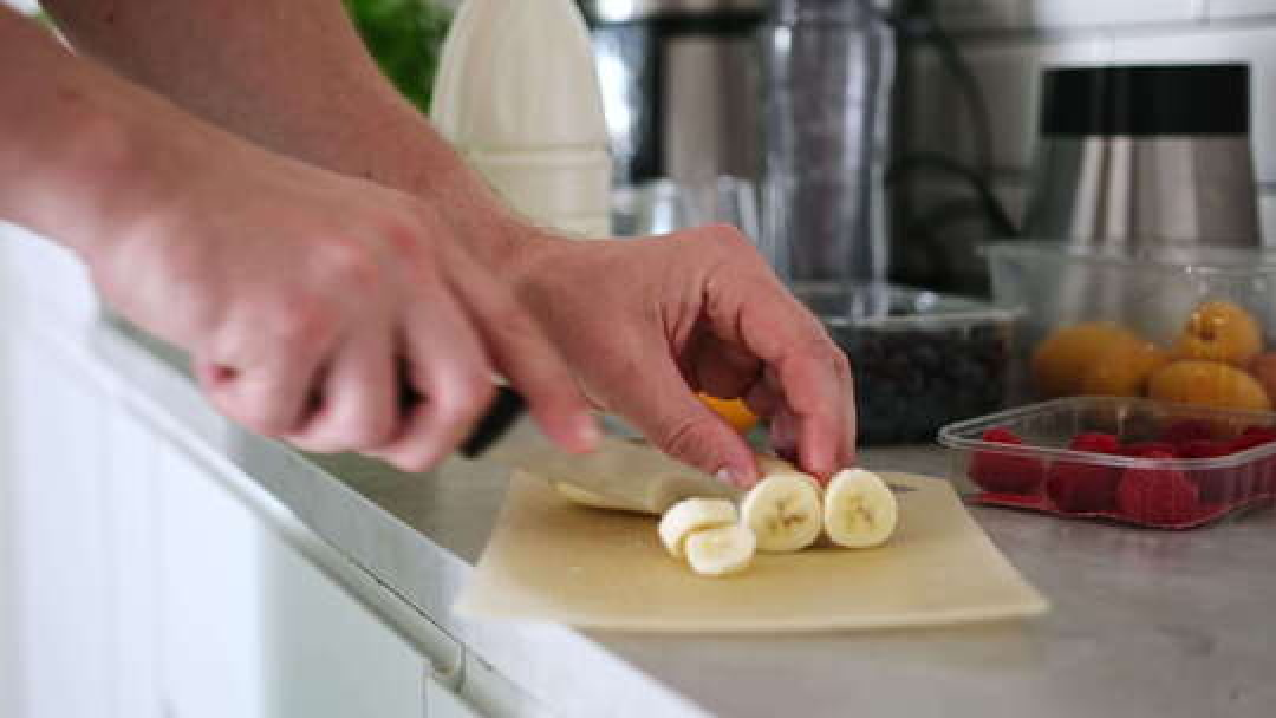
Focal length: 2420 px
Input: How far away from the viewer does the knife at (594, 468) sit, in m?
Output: Around 0.972 m
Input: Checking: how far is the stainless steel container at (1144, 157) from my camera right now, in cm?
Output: Around 128.0 cm
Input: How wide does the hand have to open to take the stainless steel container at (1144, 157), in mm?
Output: Around 114 mm
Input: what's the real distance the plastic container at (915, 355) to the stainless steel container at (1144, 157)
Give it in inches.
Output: Around 9.2 in
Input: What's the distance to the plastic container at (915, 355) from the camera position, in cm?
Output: Around 112.4 cm
